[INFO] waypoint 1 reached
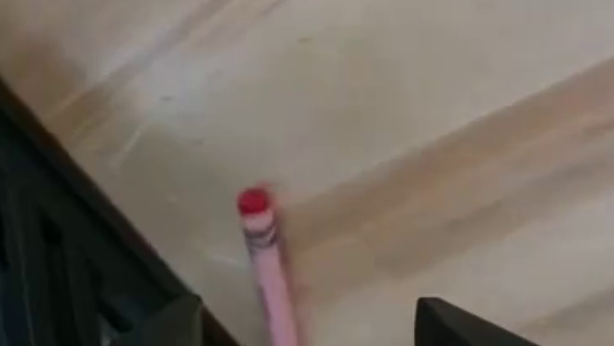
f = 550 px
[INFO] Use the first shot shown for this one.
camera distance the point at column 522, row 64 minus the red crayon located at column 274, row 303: -4.0 cm
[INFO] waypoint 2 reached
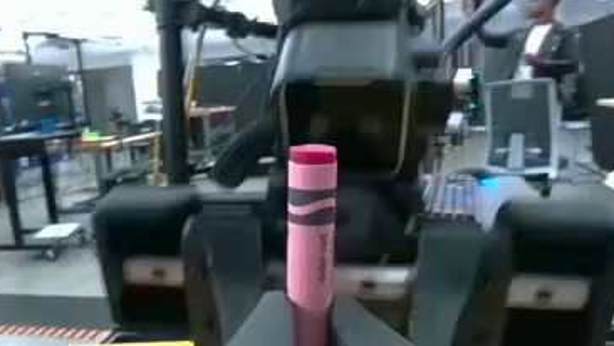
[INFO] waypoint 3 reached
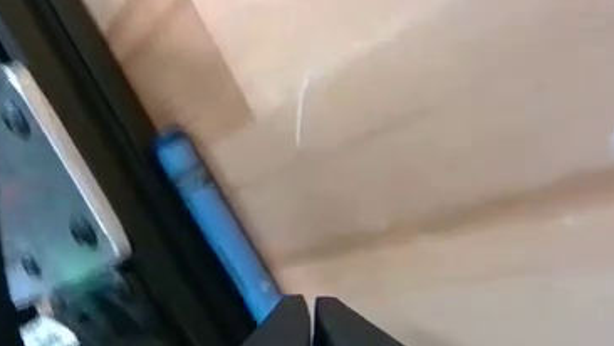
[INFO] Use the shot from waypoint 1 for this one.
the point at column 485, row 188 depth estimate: 13.3 cm
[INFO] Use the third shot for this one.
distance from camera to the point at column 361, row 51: 9.1 cm
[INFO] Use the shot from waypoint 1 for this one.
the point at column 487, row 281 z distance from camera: 14.7 cm
